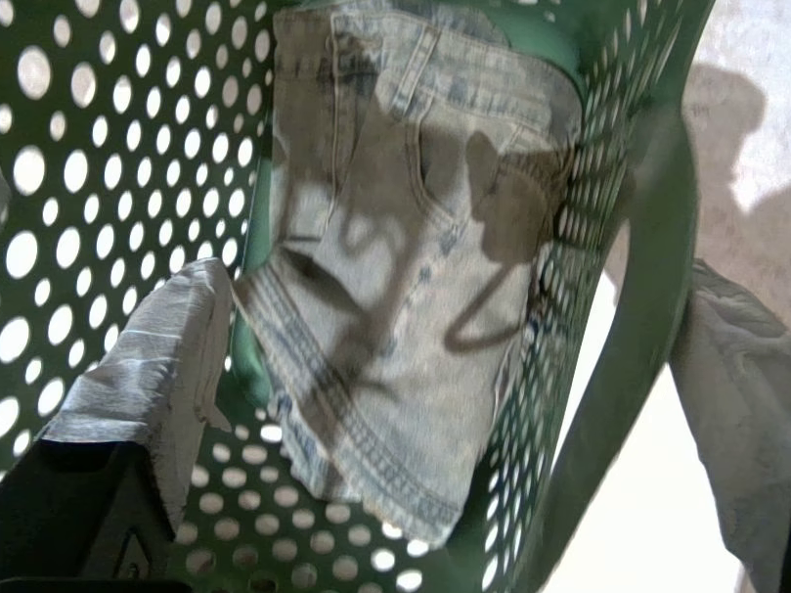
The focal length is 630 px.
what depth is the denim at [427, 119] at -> It's roughly 0.390 meters from the lens.
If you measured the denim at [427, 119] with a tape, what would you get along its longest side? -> My estimate is 0.315 meters.
